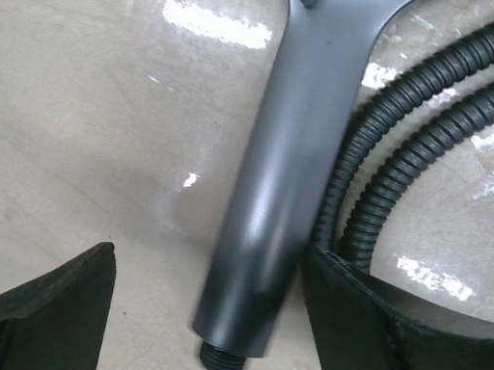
> Sideways move to line up with the hose located at [487, 45], please. Give it in metres.
right: 0.093
